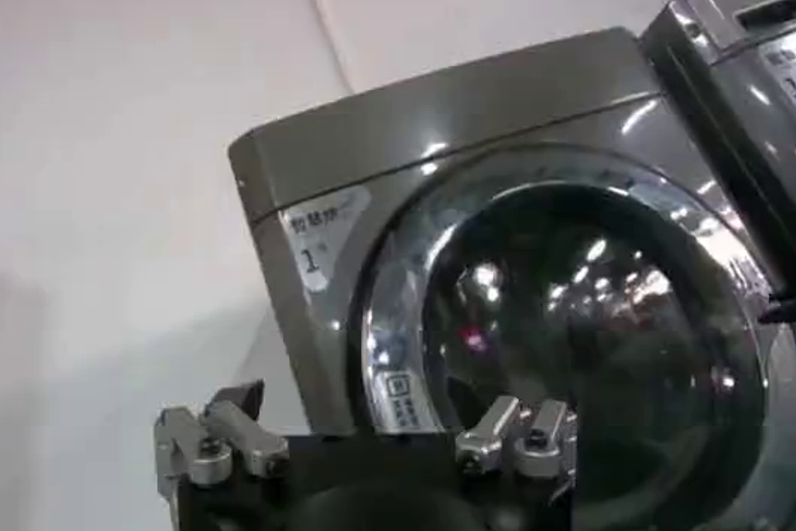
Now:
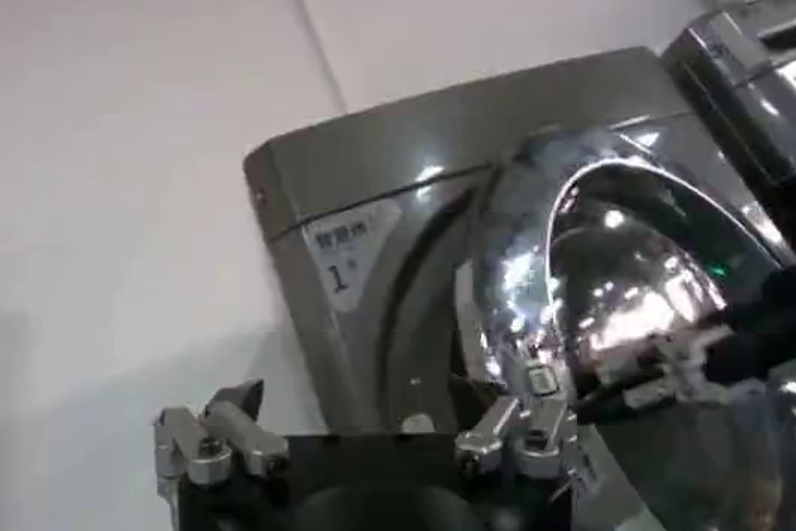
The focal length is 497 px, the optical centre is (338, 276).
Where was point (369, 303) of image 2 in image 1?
[339, 283]
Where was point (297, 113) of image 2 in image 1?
[299, 88]
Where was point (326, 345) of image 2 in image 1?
[299, 322]
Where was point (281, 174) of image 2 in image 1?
[261, 162]
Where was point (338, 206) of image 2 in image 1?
[312, 192]
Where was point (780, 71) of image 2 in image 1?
[754, 50]
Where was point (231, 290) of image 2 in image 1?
[235, 264]
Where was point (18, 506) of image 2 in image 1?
[44, 462]
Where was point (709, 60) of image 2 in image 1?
[687, 39]
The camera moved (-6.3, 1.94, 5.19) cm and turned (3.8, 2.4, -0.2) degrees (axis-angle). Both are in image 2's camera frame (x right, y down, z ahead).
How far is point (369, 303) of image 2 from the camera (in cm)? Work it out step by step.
Same point in image 1: (339, 283)
Lens distortion: small
Without the rotation = (339, 283) rotated by (-3.8, -2.4, 0.2) degrees = (318, 316)
Parallax in x = 318 - 369 = -51 px
Pixels from centre = 318 - 338 = -20 px
Depth = (focal length × move right - pixels from centre × move ahead) / parallax = (497 × (-6.3) - (-20) × 5.19) / (-51) = (-3131.1 - (-103.8)) / (-51) = -3027.3 / (-51) = 59.4 cm
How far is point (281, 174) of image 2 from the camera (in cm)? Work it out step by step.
Same point in image 1: (261, 162)
Lens distortion: small
Without the rotation = (261, 162) rotated by (-3.8, -2.4, 0.2) degrees = (241, 195)
Parallax in x = 241 - 281 = -40 px
Pixels from centre = 241 - 338 = -97 px
Depth = (focal length × move right - pixels from centre × move ahead) / parallax = (497 × (-6.3) - (-97) × 5.19) / (-40) = (-3131.1 - (-503.43)) / (-40) = -2627.67 / (-40) = 65.7 cm
